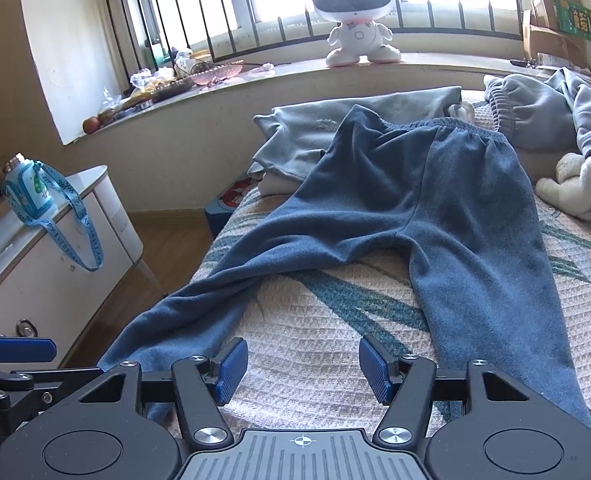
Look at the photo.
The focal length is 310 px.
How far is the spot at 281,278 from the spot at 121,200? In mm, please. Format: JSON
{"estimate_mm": 1318}

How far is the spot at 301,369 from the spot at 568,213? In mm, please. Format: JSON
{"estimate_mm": 372}

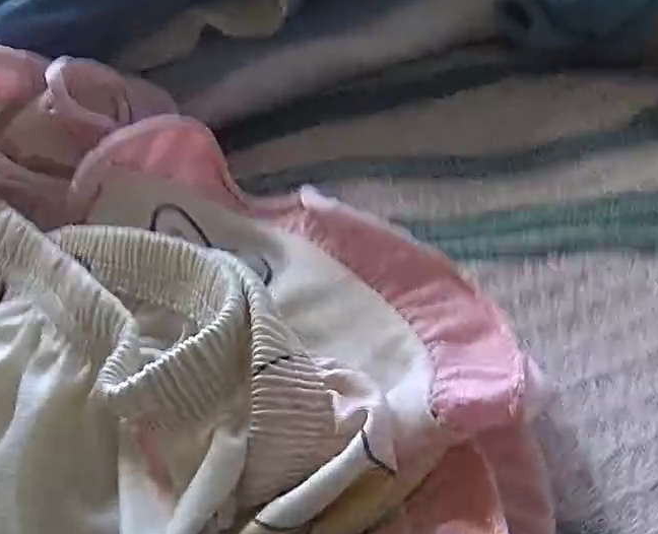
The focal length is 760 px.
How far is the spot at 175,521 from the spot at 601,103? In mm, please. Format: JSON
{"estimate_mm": 194}

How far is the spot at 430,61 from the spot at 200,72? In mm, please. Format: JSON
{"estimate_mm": 82}

